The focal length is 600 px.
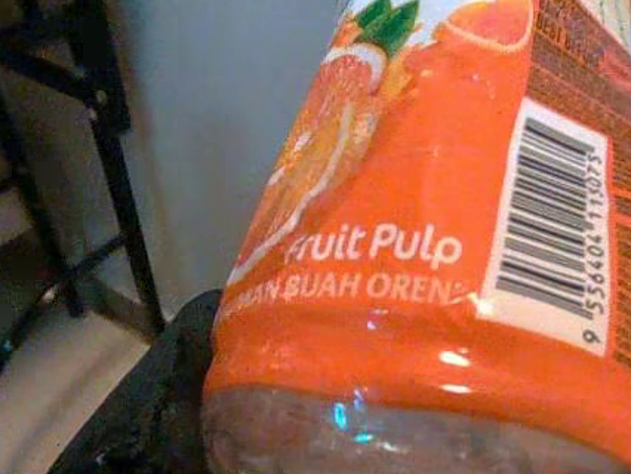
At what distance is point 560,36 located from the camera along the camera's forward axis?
0.258ft

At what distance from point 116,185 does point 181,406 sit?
674 mm

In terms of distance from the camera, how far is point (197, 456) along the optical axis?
0.07m

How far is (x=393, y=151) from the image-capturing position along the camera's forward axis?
6.6 centimetres

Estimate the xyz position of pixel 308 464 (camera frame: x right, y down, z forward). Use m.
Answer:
(-0.001, 0.024, 0.062)

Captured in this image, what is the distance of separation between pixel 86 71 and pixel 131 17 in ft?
0.26

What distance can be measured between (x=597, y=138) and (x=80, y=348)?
1004 mm

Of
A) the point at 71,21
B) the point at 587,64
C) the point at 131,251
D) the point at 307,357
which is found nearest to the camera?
the point at 307,357

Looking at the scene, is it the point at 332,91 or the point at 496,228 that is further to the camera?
the point at 332,91

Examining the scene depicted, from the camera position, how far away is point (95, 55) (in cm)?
61.7

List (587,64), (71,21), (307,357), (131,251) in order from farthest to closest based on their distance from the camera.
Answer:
(131,251), (71,21), (587,64), (307,357)

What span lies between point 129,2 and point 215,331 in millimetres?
641

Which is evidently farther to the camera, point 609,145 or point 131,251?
point 131,251

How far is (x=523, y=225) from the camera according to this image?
6.0cm

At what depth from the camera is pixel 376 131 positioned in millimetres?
69

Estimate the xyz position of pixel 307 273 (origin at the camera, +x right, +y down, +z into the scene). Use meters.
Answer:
(-0.001, 0.004, 0.062)

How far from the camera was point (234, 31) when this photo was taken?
0.58 m

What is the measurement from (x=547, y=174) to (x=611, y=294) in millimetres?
15

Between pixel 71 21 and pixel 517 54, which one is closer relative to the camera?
pixel 517 54

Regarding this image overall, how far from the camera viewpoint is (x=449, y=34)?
2.95 inches

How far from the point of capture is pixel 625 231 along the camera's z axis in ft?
0.21

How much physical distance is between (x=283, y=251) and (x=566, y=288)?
3.0 cm

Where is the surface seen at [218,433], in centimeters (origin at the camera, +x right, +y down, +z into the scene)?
(-1.1, 2.2, 6.8)
